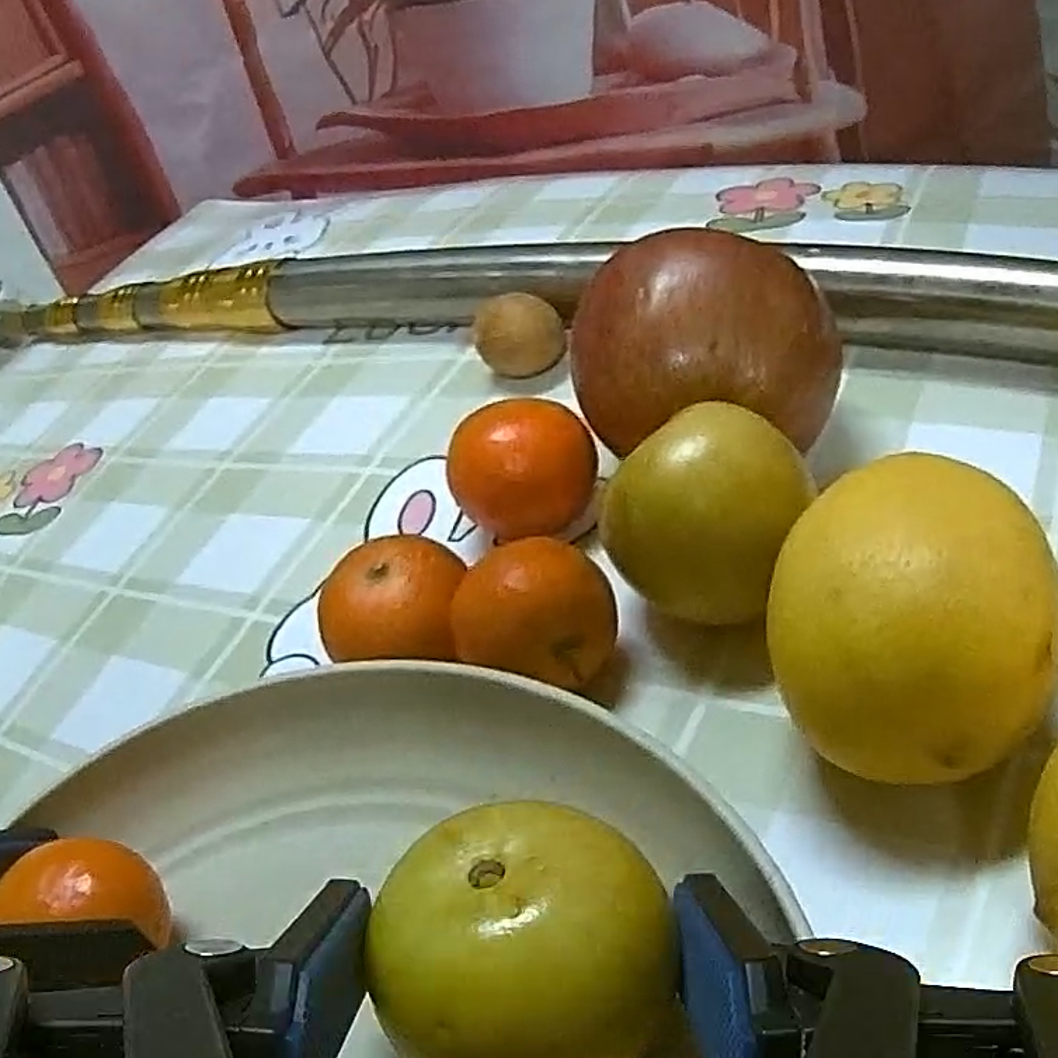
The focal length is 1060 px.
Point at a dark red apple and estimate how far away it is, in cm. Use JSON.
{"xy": [691, 316], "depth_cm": 22.6}
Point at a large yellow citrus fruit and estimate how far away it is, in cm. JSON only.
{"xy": [916, 619], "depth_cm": 15.8}
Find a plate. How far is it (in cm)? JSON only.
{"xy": [285, 785], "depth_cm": 21.6}
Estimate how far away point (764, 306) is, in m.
0.224
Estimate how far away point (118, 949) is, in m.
0.173
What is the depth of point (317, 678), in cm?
21.4
